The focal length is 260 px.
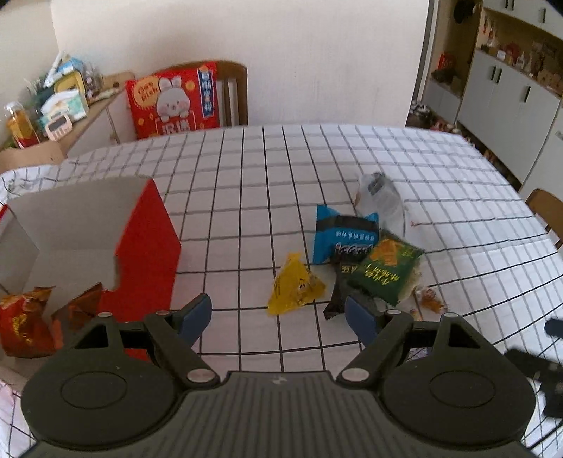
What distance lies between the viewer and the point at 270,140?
0.450 meters

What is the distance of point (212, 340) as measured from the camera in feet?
0.751

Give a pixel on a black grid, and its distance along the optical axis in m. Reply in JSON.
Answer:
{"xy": [246, 197], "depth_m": 0.353}

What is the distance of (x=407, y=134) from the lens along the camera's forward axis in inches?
19.24

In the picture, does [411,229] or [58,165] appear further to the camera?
[58,165]

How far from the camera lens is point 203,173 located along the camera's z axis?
0.391m

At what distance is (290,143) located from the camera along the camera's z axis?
443 mm

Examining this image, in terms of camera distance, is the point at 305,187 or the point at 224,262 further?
the point at 305,187

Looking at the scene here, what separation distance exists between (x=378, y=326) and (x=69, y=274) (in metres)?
0.357

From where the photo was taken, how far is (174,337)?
0.078 meters

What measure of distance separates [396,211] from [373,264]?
0.090 meters

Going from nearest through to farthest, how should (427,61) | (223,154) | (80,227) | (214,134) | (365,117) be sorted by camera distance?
(80,227)
(223,154)
(214,134)
(365,117)
(427,61)

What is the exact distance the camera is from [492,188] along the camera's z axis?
1.260ft

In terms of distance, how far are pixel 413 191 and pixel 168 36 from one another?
3.268 ft

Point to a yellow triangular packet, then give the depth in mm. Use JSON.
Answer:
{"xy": [295, 285], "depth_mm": 238}

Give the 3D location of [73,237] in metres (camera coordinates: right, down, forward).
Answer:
(-0.275, 0.003, 0.273)

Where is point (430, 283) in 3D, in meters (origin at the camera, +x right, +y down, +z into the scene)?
(0.173, 0.054, 0.265)

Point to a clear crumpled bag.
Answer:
(378,197)

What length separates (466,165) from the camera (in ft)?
1.408

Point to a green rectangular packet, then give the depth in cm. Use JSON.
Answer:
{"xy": [385, 271], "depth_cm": 22.4}

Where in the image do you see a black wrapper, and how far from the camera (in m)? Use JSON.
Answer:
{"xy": [336, 299], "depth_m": 0.234}

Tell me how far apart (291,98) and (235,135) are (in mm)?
689
